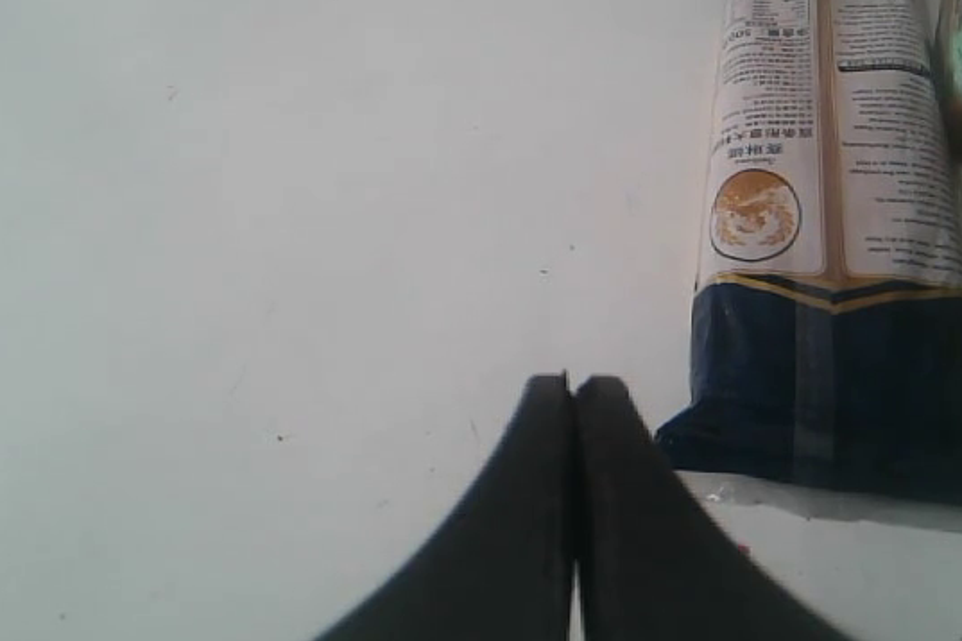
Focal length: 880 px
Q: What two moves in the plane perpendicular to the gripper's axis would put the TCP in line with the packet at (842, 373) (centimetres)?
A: 7.4 cm right, 5.5 cm down
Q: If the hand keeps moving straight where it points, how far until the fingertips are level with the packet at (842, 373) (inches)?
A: 4.2 in
